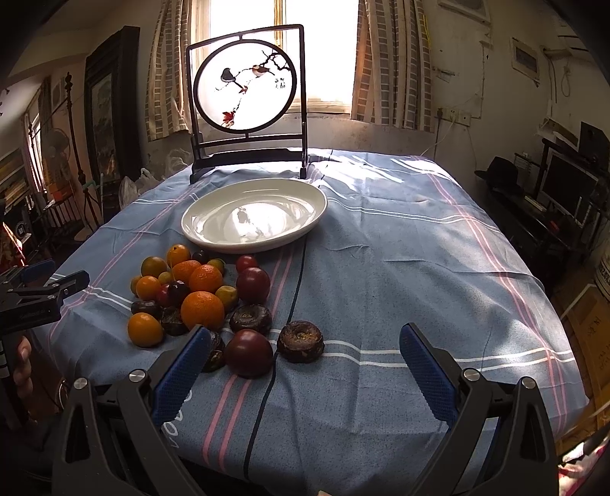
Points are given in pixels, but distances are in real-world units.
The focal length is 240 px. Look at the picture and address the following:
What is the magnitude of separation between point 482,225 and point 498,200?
1.437ft

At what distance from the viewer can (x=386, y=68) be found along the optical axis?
0.36 m

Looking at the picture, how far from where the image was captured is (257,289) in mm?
112

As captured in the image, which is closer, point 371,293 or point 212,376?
point 212,376

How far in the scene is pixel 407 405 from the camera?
0.234 feet

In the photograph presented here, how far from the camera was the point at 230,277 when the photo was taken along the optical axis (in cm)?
13.6

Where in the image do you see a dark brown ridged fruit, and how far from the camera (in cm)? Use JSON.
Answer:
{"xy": [300, 340], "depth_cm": 9.1}

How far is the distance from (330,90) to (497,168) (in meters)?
0.48

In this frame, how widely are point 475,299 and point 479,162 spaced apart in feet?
2.02

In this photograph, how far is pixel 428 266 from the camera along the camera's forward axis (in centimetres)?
13.2

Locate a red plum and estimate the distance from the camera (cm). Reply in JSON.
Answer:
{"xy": [249, 352], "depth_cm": 8.2}

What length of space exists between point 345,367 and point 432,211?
0.568 feet

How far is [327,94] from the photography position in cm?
49.8

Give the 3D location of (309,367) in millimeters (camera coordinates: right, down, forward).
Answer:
(2, 44, 88)

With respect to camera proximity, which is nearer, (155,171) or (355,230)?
(355,230)

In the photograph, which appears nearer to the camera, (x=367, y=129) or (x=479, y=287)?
(x=479, y=287)

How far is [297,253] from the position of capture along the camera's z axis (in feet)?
0.50

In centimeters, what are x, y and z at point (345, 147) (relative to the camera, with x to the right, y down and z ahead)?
(10.7, -29.0, 56.2)

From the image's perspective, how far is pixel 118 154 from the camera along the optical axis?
53.6 cm
